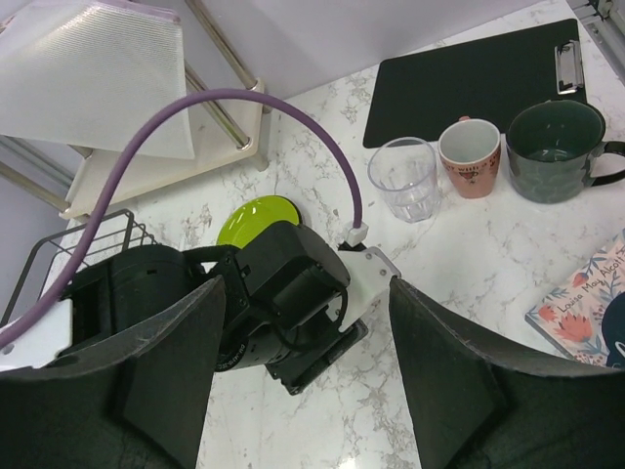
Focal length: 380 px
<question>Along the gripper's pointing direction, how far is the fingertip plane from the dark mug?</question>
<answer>291 mm.</answer>
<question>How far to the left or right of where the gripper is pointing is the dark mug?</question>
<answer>Right 289 mm.</answer>
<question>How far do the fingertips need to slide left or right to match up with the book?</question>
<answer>Right 263 mm.</answer>
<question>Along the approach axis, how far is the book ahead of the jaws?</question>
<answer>94 mm.</answer>
